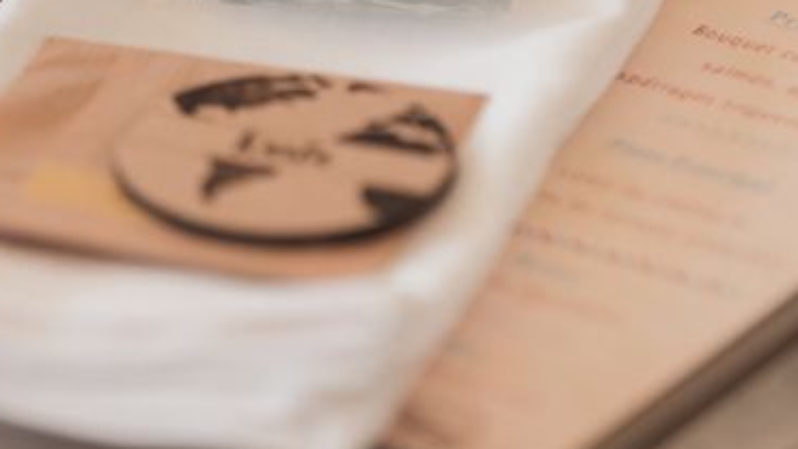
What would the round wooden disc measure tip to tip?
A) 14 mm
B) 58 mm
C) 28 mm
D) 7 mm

B

